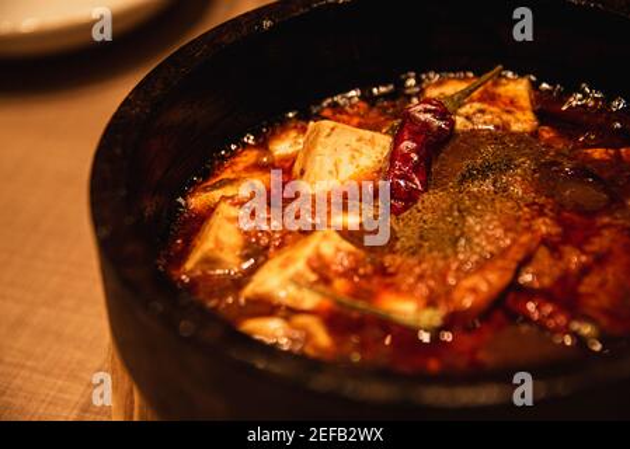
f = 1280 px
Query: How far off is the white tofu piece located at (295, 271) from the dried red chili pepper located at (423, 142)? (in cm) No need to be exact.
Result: 6 cm.
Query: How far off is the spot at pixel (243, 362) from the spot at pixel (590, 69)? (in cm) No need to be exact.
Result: 18 cm.
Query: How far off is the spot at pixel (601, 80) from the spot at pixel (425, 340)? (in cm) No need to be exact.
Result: 13 cm.
